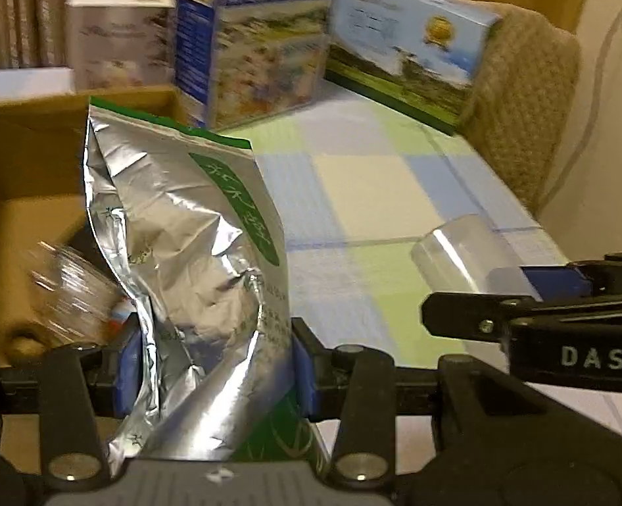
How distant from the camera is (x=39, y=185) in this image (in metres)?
0.48

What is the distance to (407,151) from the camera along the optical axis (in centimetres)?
73.1

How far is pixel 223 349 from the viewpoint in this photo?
5.12 inches

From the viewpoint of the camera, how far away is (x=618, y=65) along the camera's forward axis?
908mm

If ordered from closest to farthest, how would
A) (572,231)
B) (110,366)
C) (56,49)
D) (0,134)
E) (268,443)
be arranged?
(110,366)
(268,443)
(0,134)
(572,231)
(56,49)

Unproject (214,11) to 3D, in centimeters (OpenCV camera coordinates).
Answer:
(-10.7, -28.5, 52.4)

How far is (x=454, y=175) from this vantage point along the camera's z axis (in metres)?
0.71

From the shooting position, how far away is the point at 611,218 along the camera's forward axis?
1003 millimetres

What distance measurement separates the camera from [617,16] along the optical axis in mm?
873

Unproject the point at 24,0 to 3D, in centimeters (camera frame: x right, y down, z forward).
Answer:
(-89.6, -81.0, 122.7)

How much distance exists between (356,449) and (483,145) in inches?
42.74

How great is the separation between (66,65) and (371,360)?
173.0 centimetres

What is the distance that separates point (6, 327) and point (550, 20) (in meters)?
1.19

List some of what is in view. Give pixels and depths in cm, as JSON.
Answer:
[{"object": "foil pouch", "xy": [193, 251], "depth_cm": 14.2}, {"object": "open cardboard box", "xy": [22, 159], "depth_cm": 44.9}]

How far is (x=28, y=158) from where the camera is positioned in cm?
45.2

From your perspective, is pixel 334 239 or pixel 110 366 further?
pixel 334 239

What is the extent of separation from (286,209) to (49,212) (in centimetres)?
27.1

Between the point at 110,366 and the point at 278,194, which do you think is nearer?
the point at 110,366
